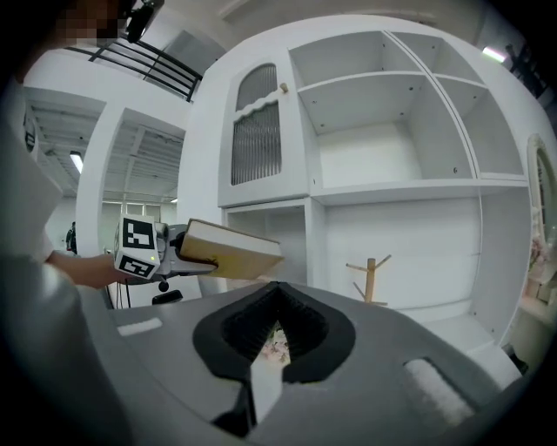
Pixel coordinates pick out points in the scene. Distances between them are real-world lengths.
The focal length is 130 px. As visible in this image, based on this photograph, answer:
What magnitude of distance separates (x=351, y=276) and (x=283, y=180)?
0.418 meters

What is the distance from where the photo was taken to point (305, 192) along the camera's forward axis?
0.892 ft

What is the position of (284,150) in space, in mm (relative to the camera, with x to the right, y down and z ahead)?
(12, -167, 292)

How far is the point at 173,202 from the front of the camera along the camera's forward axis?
4868mm

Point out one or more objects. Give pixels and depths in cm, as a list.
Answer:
- book (231, 249): 23.1 cm

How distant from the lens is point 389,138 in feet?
1.163

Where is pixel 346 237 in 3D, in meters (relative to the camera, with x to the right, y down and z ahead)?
(0.244, 0.061, 0.443)

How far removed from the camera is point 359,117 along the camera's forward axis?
1.165 ft

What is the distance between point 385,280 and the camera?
37.0cm

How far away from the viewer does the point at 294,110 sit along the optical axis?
0.277 meters

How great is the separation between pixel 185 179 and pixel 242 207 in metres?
1.069

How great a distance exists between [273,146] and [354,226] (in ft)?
1.221

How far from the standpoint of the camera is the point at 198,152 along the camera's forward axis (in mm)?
932

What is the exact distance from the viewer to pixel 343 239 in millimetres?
449

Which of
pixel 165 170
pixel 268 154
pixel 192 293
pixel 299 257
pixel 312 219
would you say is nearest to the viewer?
pixel 312 219

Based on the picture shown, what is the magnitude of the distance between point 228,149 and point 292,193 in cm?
28.3

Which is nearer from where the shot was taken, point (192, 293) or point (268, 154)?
point (268, 154)

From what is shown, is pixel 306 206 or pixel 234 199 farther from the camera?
pixel 234 199
